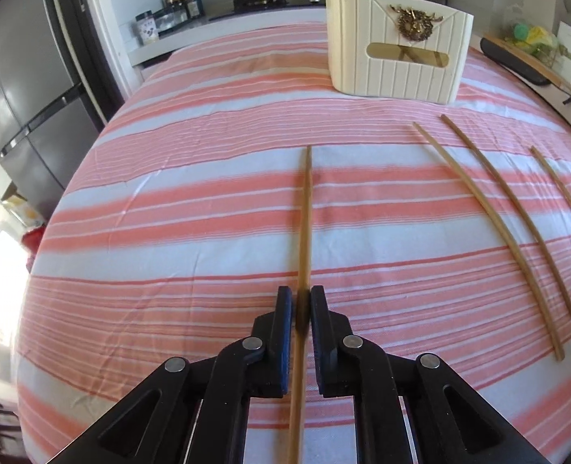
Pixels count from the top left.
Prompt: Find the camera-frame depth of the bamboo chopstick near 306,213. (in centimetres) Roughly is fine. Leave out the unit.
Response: 16

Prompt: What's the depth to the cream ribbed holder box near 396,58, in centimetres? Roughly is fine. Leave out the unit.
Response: 20

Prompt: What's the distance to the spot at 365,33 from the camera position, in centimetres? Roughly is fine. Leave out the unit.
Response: 18

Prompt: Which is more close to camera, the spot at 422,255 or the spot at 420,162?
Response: spot at 422,255

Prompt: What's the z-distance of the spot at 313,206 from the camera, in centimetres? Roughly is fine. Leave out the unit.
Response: 16

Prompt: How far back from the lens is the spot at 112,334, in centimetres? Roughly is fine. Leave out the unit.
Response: 12

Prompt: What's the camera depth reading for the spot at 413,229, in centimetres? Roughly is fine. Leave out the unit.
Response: 14

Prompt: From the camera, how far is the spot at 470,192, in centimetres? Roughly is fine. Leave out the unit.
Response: 15

